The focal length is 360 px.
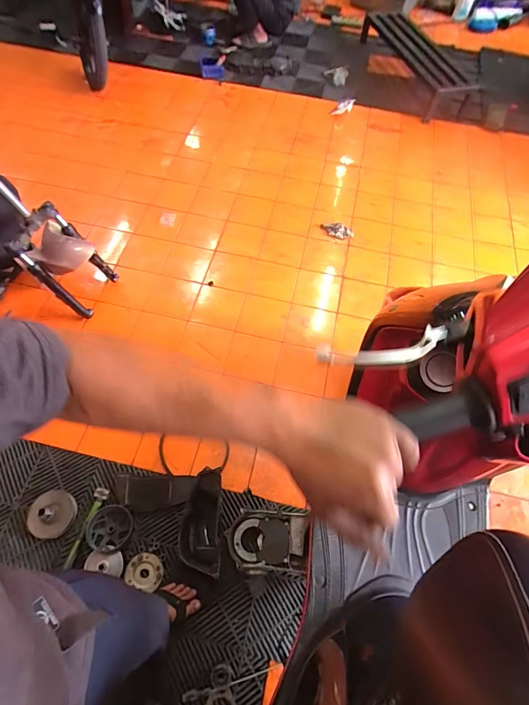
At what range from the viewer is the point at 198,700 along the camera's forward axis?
95.3 centimetres

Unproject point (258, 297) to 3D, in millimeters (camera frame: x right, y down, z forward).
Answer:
(-29, -241, 1595)

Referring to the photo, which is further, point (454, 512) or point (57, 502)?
point (57, 502)

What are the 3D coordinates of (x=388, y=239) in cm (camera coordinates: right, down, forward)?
(59.8, -54.4, 176.1)

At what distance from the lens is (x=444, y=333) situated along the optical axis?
35.7 centimetres

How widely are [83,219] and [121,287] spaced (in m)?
0.613

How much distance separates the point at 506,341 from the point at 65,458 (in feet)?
4.389

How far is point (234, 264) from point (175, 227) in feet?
1.118

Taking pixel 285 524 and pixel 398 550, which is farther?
pixel 285 524

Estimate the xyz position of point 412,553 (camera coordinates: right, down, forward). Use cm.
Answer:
(36.0, 49.0, 88.8)

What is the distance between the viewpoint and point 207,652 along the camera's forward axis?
100.2cm

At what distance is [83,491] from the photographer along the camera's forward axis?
1180 mm

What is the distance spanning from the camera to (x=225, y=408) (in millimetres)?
284

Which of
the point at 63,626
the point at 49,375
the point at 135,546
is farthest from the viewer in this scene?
the point at 135,546

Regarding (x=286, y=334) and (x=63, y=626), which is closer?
(x=63, y=626)

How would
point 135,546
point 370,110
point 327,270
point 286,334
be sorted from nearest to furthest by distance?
point 135,546 < point 286,334 < point 327,270 < point 370,110

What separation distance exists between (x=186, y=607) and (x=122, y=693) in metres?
0.239

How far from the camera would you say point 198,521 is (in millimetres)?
1117

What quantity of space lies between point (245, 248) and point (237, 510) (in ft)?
3.804

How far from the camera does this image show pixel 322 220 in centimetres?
191.4

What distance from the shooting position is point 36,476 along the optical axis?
1.206 metres

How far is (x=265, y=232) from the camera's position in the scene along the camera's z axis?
1.780m

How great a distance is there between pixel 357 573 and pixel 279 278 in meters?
1.189
